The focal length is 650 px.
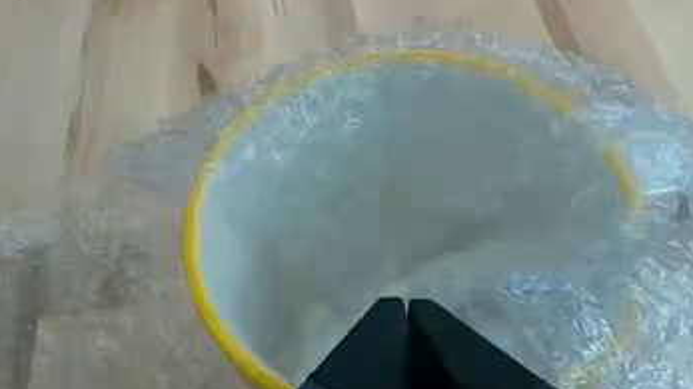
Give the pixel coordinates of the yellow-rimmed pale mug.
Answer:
(408, 236)

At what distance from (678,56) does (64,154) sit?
0.991ft

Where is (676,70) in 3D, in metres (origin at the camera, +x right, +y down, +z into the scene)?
(0.163, -0.061, 0.320)

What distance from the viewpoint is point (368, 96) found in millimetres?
159

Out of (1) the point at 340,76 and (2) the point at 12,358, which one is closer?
(1) the point at 340,76

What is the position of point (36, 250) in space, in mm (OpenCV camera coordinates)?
(-127, 23, 266)

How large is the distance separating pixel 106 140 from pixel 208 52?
71 mm

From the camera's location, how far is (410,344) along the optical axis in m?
0.089

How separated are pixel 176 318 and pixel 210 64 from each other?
0.141 meters

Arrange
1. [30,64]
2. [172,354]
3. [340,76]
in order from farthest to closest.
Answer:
[30,64]
[172,354]
[340,76]

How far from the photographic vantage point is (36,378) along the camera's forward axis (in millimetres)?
233

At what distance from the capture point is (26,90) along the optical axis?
325 millimetres

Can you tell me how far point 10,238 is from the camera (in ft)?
0.887

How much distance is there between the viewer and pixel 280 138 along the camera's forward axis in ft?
0.515

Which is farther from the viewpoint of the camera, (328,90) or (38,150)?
(38,150)

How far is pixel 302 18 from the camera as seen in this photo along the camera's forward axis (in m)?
0.349

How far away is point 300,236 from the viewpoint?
16.6 cm

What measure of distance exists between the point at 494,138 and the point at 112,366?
0.164m
